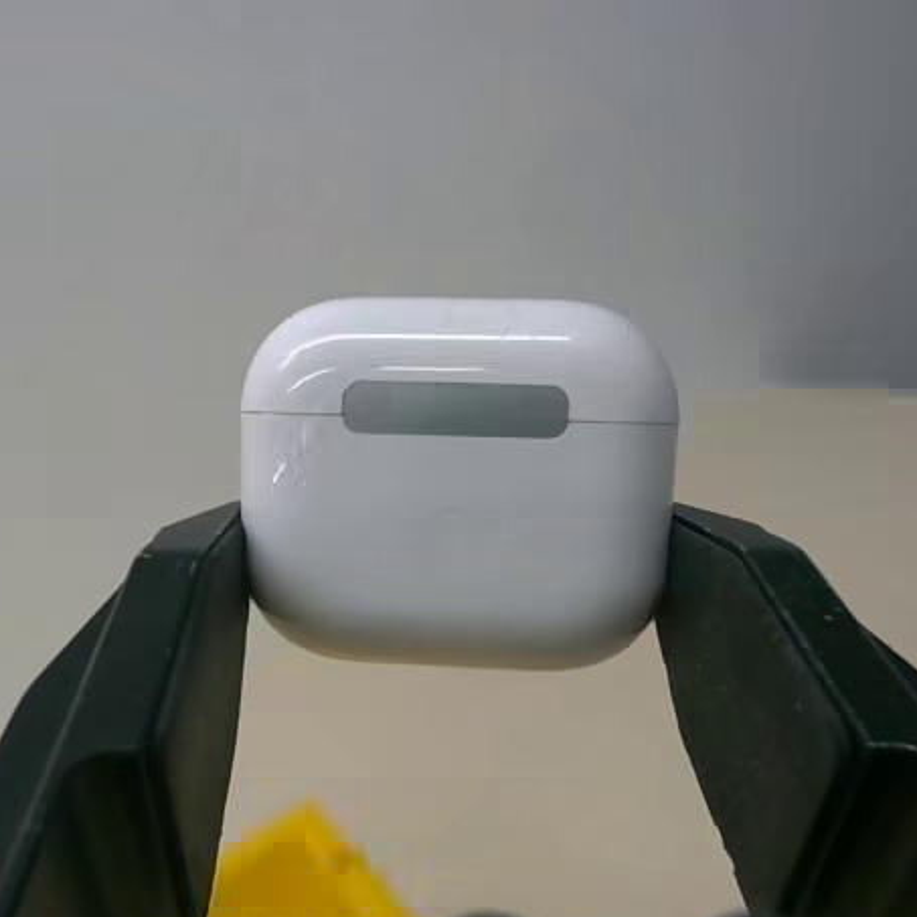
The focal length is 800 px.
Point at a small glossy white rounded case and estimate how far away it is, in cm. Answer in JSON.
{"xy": [458, 460], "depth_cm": 8.8}
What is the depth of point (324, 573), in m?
0.090
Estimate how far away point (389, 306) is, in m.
0.091
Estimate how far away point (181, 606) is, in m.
0.071
